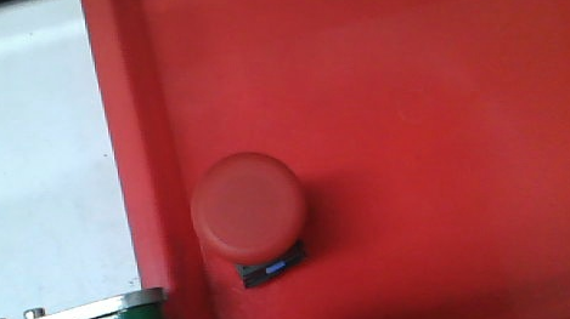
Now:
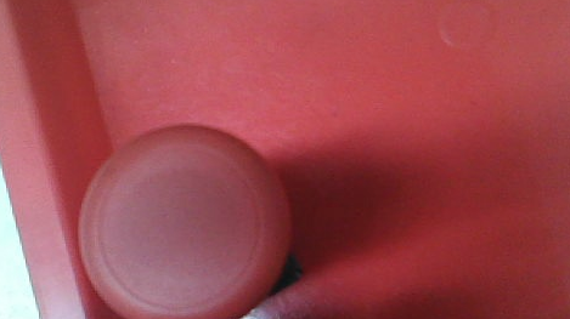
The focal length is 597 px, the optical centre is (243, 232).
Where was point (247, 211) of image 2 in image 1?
[285, 198]
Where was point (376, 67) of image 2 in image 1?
[357, 130]
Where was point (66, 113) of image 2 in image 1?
[158, 147]
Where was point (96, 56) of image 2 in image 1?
[174, 112]
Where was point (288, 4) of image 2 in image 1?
[302, 87]
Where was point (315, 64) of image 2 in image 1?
[318, 126]
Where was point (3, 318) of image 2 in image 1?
[98, 282]
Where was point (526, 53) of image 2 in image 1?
[453, 128]
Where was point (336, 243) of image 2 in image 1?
[327, 242]
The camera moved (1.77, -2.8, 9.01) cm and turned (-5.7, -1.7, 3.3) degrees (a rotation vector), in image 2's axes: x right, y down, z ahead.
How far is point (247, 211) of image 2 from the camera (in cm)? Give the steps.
Match in image 1: (285, 198)
Lens distortion: small
Corrected for the turn = (285, 198) rotated by (5.7, 1.7, -3.3) degrees = (300, 135)
Parallax in y = 135 - 211 = -76 px
Pixels from centre = 135 - 232 = -97 px
Depth = (focal length * move down - pixels from centre * move ahead) / parallax = (597 * (-2.8) - (-97) * 9.01) / (-76) = (-1671.6 - (-873.97)) / (-76) = -797.63 / (-76) = 10.5 cm
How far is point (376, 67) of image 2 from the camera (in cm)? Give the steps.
Match in image 1: (357, 130)
Lens distortion: small
Corrected for the turn = (357, 130) rotated by (5.7, 1.7, -3.3) degrees = (370, 60)
Parallax in y = 60 - 67 = -7 px, too small to triangulate
Depth ~ 18.4 cm
